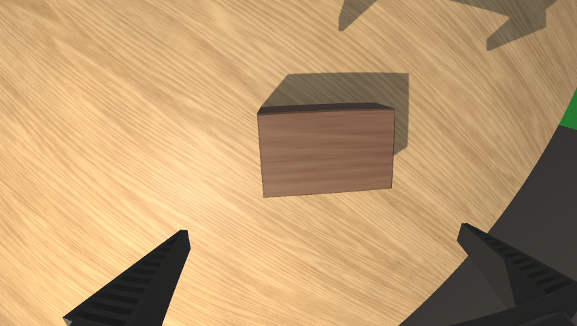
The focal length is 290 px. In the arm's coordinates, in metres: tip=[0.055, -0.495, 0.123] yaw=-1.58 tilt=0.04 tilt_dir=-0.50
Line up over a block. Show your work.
Block: pixel (326, 148)
Where the gripper would land: (305, 159)
Gap right in the image ≈ 0.013 m
Gap up in the image ≈ 0.007 m
Image right, in the arm's axes = (cos(yaw), sin(yaw)) = (cos(-1.58), sin(-1.58)) = (-0.009, -1.000)
Image up, in the arm's axes = (-sin(yaw), cos(yaw)) = (1.000, -0.009)
Move = gap right × image right + gap up × image up = 0.013 × (-0.009, -1.000) + 0.007 × (1.000, -0.009) = (0.007, -0.013) m
Goal = tip + move = (0.055, -0.495) + (0.007, -0.013) = (0.062, -0.508) m
Distance to move = √(0.007² + (-0.013)²) = 0.015 m
Lined up before moving (within 0.02 m)? 0.015 < 0.02, so yes
